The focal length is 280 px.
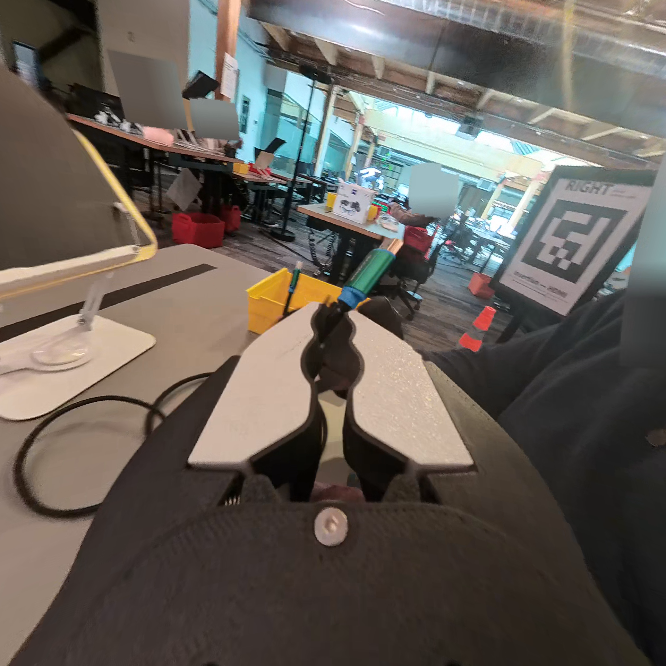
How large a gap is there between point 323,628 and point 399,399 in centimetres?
5.0

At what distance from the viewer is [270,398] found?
79mm

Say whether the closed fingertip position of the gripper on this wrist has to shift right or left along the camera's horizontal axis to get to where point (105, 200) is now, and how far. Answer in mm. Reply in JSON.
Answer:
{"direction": "left", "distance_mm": 366}

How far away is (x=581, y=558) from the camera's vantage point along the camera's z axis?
0.05 meters

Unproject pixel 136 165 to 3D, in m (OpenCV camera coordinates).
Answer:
(-1.833, -1.561, 2.612)

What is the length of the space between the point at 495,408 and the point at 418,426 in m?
0.43

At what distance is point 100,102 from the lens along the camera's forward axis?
2.10 metres

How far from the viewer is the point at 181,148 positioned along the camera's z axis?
2.11 metres

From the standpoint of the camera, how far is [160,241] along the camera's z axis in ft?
8.93

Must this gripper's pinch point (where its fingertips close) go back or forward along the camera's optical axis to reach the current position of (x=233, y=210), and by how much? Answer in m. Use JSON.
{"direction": "forward", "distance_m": 3.329}

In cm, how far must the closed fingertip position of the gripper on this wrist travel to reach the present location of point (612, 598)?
30.3

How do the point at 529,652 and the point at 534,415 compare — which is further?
the point at 534,415

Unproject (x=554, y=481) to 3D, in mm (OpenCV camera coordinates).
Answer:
(223, 150, 282)

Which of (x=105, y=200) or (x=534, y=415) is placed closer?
(x=534, y=415)

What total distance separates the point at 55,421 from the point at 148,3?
758.2 centimetres

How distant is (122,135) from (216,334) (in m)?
2.29

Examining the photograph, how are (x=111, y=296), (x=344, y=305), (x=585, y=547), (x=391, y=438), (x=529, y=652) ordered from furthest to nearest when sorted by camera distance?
(x=111, y=296) → (x=585, y=547) → (x=344, y=305) → (x=391, y=438) → (x=529, y=652)

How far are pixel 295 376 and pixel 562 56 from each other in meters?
4.82

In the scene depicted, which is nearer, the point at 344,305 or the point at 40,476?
the point at 344,305

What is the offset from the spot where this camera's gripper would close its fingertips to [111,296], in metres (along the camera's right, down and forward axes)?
(-0.492, -0.071, 0.477)

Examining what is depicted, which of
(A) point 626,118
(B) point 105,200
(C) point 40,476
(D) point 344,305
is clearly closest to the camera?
(D) point 344,305

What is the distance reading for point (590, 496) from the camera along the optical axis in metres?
0.25

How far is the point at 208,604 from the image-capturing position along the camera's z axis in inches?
1.61

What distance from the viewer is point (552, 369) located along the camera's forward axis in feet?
1.23

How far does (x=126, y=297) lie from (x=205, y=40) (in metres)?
6.97

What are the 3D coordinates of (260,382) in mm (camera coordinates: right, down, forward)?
(-22, 15, 84)

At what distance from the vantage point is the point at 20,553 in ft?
0.84
